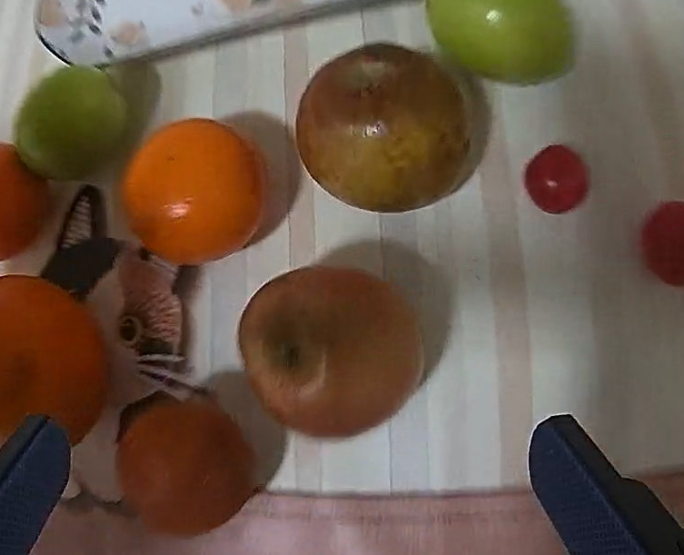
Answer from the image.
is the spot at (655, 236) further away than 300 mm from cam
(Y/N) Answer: N.
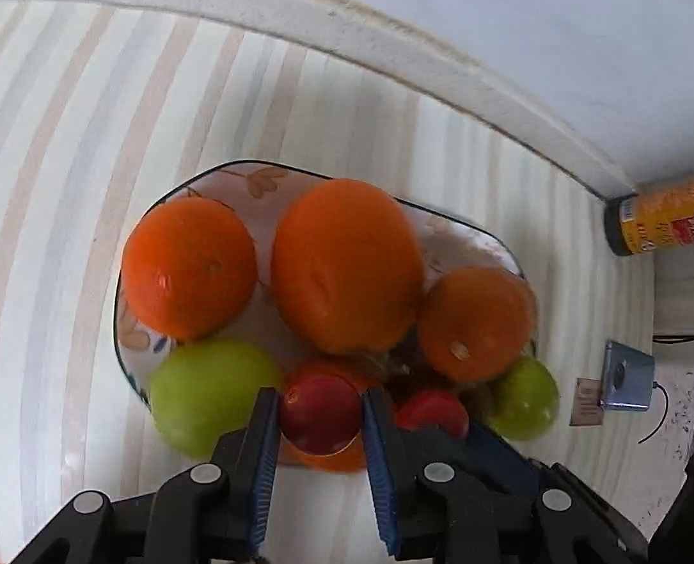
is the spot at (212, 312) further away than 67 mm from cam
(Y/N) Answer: Y.
